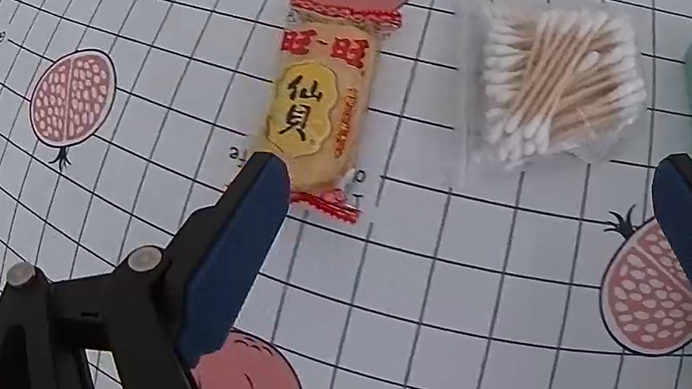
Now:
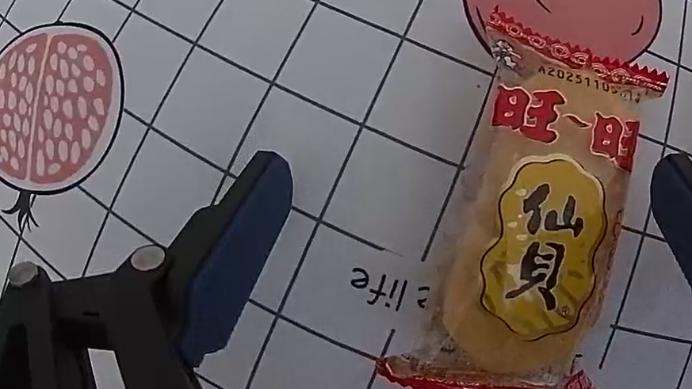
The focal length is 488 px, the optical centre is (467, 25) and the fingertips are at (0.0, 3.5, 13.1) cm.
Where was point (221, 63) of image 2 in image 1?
[165, 53]
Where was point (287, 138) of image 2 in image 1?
[198, 85]
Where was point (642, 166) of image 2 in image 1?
[392, 73]
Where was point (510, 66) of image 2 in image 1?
[293, 20]
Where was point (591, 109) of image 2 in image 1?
[332, 35]
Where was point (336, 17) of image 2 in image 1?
[222, 18]
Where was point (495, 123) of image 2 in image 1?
[281, 50]
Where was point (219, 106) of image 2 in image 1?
[164, 75]
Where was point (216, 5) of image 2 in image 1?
[161, 24]
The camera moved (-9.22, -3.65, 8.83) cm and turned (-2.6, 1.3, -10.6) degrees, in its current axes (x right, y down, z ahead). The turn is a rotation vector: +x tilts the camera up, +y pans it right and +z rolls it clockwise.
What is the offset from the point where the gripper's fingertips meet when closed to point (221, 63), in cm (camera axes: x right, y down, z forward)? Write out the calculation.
Match in image 1: (165, 53)
Lens distortion: too large to triangulate
Depth by eye ≈ 13.0 cm
Right of the camera ≈ -7.2 cm
Down from the camera ≈ 1.1 cm
Offset = (right, down, depth) - fingertips = (-7.2, 1.1, 13.0) - (0.0, 3.5, 13.1) = (-7.2, -2.4, -0.1) cm
Between the fingers? no
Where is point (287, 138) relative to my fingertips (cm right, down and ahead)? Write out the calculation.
Match in image 1: (198, 85)
Lens distortion: large, but it mostly cancels out here
Corrected for the turn = (198, 85) rotated by (2.6, -1.3, 10.6) degrees = (180, 11)
Parallax in y = 11 - 138 = -127 px
Pixels from centre = 11 - 25 = -14 px
Depth = (focal length × move down - pixels from centre × move ahead) / parallax = (488 × (-3.65) - (-14) × 8.83) / (-127) = (-1781.2 - (-123.62)) / (-127) = -1657.58 / (-127) = 13.1 cm
Right of the camera ≈ -5.2 cm
Down from the camera ≈ 3.3 cm
Offset = (right, down, depth) - fingertips = (-5.2, 3.3, 13.1) - (0.0, 3.5, 13.1) = (-5.2, -0.2, 0.0) cm
Between the fingers? no
